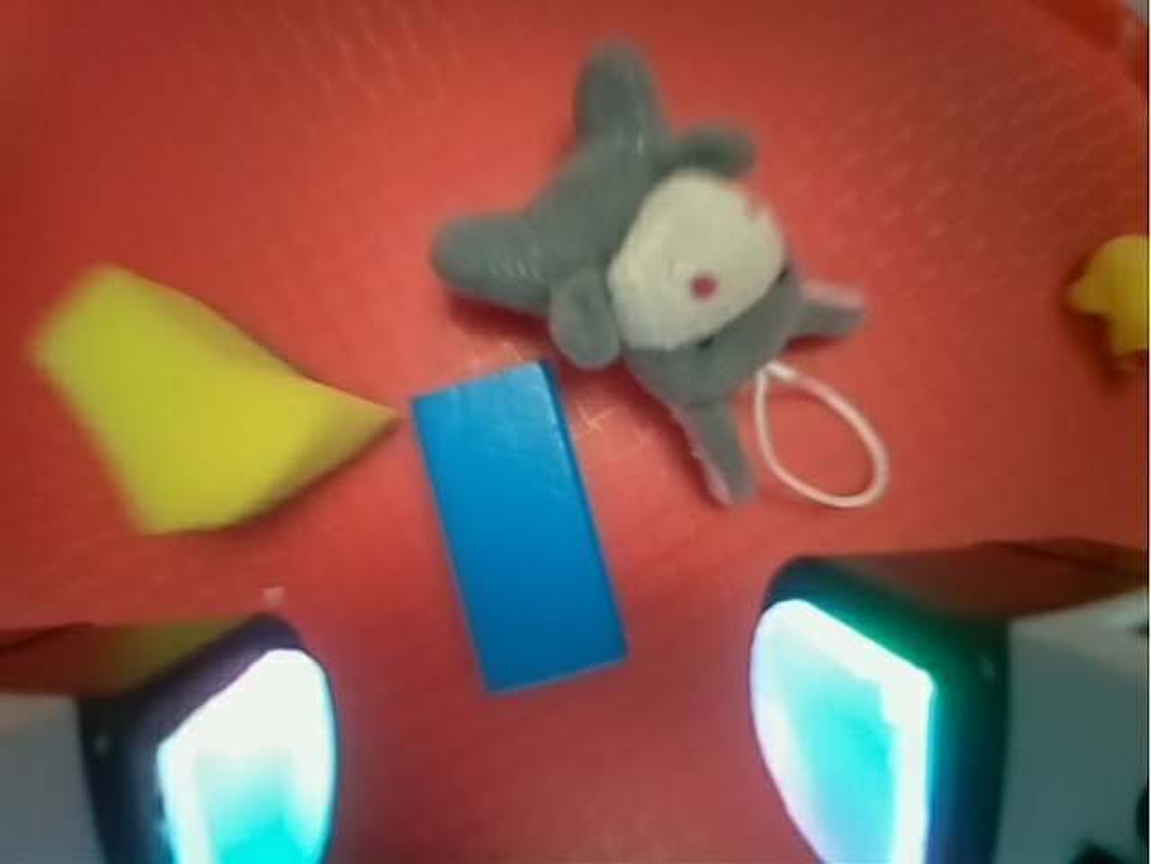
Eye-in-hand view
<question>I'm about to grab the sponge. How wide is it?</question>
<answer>About 0.057 m, judging by the image.</answer>
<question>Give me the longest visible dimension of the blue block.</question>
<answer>Approximately 0.060 m.</answer>
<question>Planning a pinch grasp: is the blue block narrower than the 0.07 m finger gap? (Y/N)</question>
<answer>Y</answer>
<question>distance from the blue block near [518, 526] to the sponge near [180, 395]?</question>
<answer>Approximately 0.065 m.</answer>
